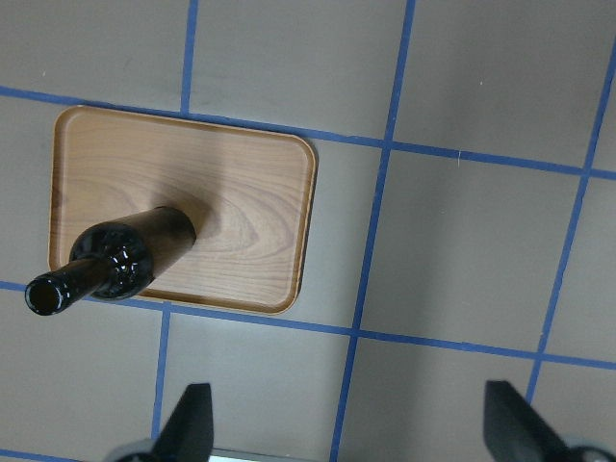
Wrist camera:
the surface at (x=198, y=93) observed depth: 20.4 in
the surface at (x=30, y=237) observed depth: 21.7 in
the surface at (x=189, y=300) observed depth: 22.2 in
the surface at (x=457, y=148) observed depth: 20.8 in
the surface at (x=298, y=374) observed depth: 22.9 in
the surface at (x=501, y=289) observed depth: 22.0 in
